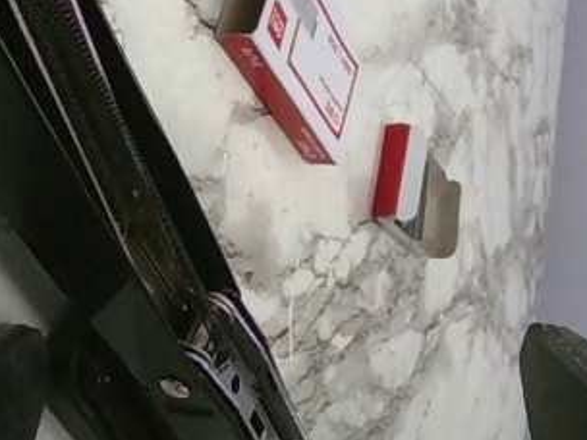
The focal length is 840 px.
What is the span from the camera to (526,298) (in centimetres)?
71.0

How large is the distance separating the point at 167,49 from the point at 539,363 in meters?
0.11

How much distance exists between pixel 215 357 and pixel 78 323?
0.089 ft

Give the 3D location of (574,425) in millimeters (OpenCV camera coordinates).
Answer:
(41, 30, 119)

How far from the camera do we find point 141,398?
16.4 cm

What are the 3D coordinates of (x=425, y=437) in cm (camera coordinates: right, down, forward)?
(6.8, 11.2, 42.6)

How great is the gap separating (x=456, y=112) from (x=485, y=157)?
0.261ft

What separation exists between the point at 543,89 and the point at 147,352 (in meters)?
0.62

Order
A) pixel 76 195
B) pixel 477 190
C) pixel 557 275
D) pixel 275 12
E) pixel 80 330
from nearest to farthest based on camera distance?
1. pixel 76 195
2. pixel 80 330
3. pixel 275 12
4. pixel 477 190
5. pixel 557 275

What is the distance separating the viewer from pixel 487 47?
0.49m

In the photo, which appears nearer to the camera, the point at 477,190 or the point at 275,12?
the point at 275,12

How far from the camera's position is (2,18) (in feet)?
0.34

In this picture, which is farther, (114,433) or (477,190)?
(477,190)

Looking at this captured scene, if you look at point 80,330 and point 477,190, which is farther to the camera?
point 477,190

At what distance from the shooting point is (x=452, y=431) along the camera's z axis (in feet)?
1.58

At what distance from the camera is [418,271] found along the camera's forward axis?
0.39m

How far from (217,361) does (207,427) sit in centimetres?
2.0

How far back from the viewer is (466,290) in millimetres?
490

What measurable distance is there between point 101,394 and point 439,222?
24.9 centimetres

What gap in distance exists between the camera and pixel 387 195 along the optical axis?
321mm

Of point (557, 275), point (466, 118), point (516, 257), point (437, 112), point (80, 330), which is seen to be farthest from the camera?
point (557, 275)

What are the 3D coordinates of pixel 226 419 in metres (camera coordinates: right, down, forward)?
(-0.013, 0.039, 0.163)

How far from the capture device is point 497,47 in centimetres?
51.4
